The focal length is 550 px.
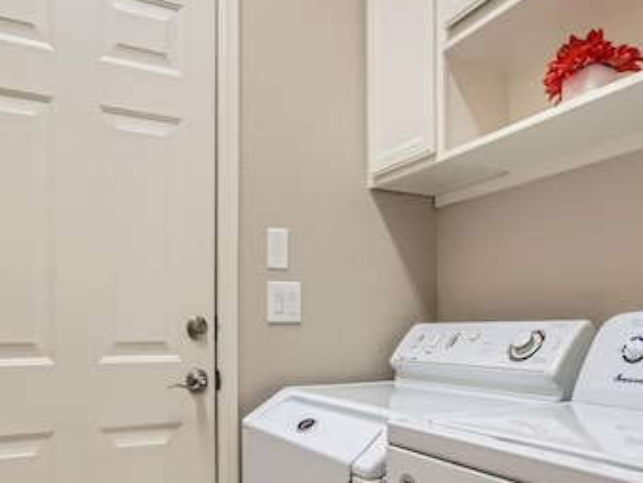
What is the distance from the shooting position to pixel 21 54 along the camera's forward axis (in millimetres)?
1410

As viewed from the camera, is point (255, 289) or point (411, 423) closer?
point (411, 423)

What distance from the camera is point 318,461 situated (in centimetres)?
105

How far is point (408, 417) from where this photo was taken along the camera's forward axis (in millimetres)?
922

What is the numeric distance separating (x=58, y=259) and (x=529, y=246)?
1.32m

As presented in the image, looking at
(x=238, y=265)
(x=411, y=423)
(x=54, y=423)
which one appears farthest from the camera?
(x=238, y=265)

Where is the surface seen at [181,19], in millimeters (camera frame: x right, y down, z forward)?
(-394, -606, 1628)

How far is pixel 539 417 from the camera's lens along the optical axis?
0.91 m

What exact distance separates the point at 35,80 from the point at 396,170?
1014mm

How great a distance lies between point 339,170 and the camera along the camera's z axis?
182 cm

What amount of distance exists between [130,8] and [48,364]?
97 cm

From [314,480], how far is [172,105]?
3.51ft

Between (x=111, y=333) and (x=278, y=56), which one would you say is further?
(x=278, y=56)

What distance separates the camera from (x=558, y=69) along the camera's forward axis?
1349mm

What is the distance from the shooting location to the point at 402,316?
1882mm

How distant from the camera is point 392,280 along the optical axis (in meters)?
1.88

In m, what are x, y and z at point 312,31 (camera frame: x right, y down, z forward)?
(-0.03, -0.64, 1.84)

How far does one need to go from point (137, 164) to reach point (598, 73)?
1129 mm

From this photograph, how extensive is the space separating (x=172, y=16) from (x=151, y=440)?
1171mm

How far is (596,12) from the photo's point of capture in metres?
1.47

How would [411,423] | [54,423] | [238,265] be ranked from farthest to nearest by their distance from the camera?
[238,265] > [54,423] > [411,423]

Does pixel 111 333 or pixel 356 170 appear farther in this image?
pixel 356 170

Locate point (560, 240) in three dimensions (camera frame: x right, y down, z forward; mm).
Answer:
(666, 6, 1595)
